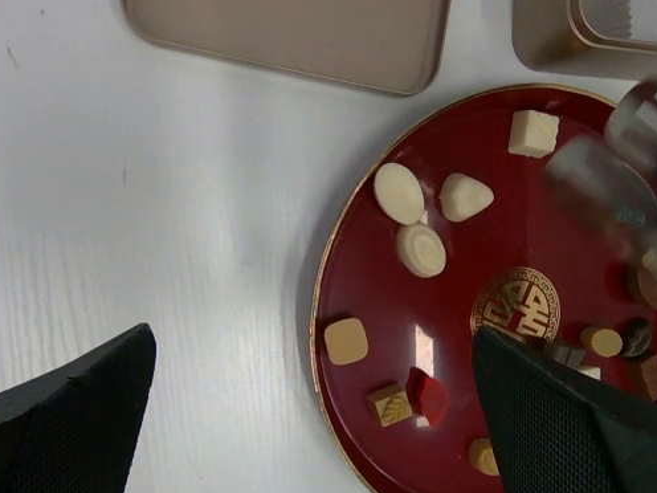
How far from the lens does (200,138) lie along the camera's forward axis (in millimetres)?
301

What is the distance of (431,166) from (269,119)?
10.4 centimetres

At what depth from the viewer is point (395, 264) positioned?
331 millimetres

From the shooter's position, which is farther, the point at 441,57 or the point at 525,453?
the point at 441,57

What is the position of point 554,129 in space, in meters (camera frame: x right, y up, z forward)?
(0.145, 0.075, 0.338)

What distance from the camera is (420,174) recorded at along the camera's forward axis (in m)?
0.329

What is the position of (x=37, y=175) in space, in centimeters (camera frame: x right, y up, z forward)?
(-15.8, 3.8, 28.1)

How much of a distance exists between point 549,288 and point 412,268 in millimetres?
107

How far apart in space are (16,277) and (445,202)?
0.253 m

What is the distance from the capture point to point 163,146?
296 millimetres

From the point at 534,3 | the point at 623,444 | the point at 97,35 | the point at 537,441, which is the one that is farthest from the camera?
the point at 534,3

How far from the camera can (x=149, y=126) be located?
29.4 cm

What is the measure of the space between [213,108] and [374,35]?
0.107 m

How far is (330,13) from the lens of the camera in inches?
12.36

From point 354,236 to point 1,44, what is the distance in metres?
0.217

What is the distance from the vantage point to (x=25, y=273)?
0.923 ft

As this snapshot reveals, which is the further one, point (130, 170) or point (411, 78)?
point (411, 78)

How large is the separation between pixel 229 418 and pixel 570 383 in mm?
253

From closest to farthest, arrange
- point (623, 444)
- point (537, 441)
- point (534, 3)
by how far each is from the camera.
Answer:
point (623, 444) < point (537, 441) < point (534, 3)

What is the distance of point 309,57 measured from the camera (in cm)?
31.2

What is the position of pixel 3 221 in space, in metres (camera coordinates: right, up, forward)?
(-0.175, 0.013, 0.278)

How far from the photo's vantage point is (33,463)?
0.083m
